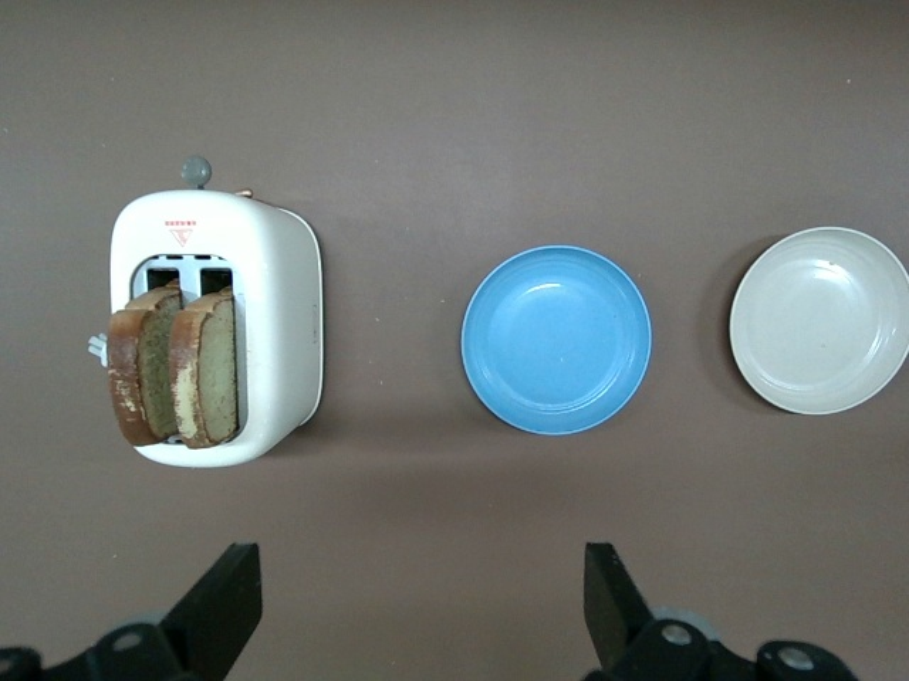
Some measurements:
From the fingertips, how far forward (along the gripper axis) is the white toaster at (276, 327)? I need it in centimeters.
28.3cm.
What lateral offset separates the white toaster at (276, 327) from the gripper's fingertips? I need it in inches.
Left: 5.4in.
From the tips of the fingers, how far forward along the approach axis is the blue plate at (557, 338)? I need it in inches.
17.1in.
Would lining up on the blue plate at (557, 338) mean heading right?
Yes.
